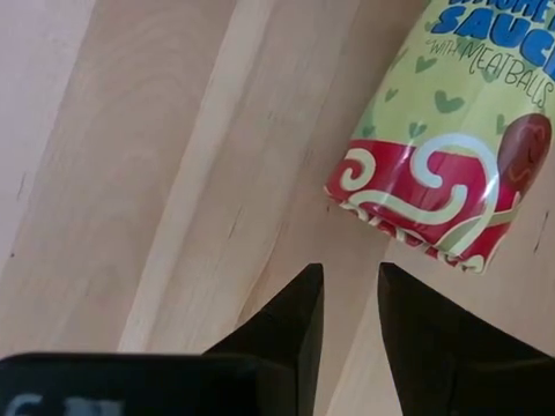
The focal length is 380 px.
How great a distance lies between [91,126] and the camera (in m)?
0.15

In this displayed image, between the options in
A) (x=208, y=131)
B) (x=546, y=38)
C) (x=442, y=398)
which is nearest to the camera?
(x=442, y=398)

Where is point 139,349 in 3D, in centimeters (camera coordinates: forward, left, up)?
(16.3, 5.8, -6.0)

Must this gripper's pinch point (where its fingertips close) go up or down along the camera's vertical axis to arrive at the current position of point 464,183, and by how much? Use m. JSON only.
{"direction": "up", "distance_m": 0.028}

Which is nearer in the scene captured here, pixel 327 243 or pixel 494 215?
pixel 494 215

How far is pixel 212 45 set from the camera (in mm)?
156

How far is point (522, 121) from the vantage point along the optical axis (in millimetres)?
106

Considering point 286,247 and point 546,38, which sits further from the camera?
point 286,247

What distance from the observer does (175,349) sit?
16.4 centimetres

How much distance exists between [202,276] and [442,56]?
0.409 feet

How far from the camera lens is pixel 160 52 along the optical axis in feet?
0.51

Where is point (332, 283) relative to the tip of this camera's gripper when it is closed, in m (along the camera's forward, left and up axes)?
(0.061, -0.004, -0.014)

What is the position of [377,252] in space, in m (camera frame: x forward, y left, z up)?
(0.169, -0.046, -0.021)

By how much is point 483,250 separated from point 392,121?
0.05 meters

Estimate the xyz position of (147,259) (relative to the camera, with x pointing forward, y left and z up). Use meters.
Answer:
(0.160, 0.053, -0.021)

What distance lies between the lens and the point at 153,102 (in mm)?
155

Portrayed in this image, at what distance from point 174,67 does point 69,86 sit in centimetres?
4.0

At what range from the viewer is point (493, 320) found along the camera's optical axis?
0.583ft

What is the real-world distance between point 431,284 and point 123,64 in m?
0.17

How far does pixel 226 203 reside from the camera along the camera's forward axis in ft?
0.53

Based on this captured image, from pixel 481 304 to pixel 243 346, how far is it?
0.16 m

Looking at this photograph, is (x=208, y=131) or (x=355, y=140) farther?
(x=208, y=131)

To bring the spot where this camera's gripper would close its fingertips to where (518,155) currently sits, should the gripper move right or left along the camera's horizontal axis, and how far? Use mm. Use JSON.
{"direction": "right", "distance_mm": 52}

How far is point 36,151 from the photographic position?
15.3 cm

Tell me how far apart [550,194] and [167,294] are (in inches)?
7.46

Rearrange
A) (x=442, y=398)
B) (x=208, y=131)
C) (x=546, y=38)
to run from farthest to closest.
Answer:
(x=208, y=131)
(x=546, y=38)
(x=442, y=398)

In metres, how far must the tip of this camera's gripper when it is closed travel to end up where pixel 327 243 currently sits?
0.06
